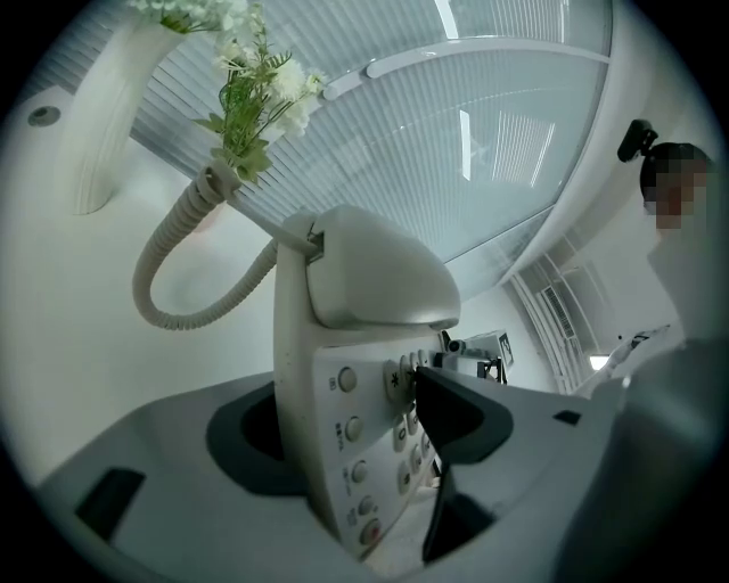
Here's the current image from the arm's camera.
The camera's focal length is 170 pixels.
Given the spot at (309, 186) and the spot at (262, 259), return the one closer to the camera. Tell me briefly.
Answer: That's the spot at (262, 259).
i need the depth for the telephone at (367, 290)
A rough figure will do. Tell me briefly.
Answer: The camera is 5 cm from the telephone at (367, 290).
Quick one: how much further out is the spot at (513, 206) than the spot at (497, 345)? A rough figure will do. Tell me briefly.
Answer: Depth difference is 54 cm.
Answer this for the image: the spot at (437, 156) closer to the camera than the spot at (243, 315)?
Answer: no
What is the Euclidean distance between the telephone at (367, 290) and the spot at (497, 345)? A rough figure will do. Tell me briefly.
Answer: Somewhere around 24 cm.
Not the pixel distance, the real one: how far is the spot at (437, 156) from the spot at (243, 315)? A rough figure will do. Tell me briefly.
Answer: About 65 cm, straight-line.
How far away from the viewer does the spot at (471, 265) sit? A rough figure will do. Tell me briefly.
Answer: The spot at (471, 265) sits about 129 cm away.
